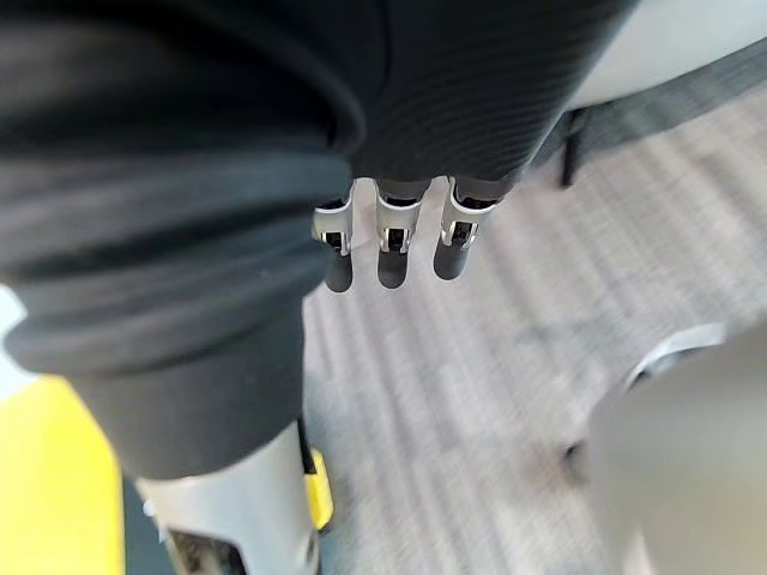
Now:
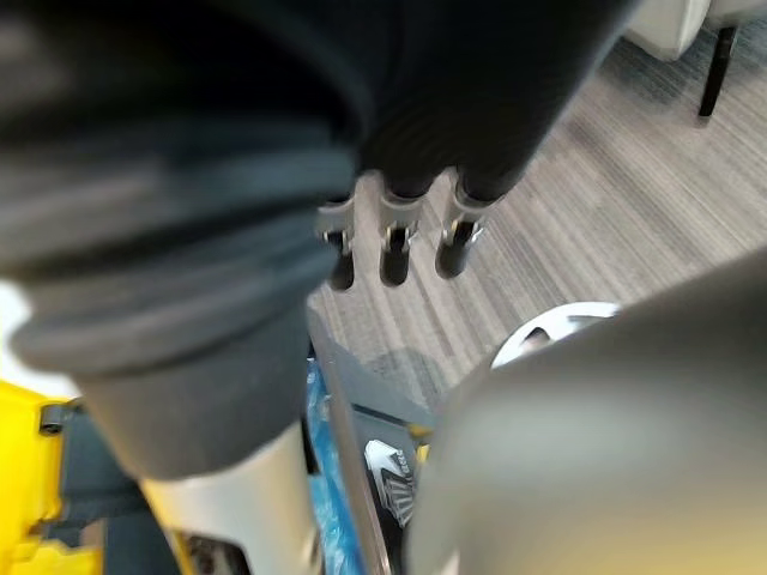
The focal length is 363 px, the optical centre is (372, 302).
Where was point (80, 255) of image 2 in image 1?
on the gripper
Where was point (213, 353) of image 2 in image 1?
on the gripper
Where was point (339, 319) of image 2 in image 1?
hidden
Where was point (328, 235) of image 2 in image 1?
on the gripper
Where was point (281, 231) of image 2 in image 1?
on the gripper
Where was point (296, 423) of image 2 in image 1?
on the gripper
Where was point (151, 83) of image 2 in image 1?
on the gripper
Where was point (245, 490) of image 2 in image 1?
moved
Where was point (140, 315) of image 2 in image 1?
moved
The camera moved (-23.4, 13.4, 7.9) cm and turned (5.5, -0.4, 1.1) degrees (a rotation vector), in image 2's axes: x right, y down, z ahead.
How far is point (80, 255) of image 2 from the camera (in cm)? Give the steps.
Same point in image 1: it moves with the camera, so can't triangulate
Depth ≈ 4.4 cm
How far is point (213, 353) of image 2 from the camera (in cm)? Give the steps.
Same point in image 1: it moves with the camera, so can't triangulate
Depth ≈ 5.2 cm
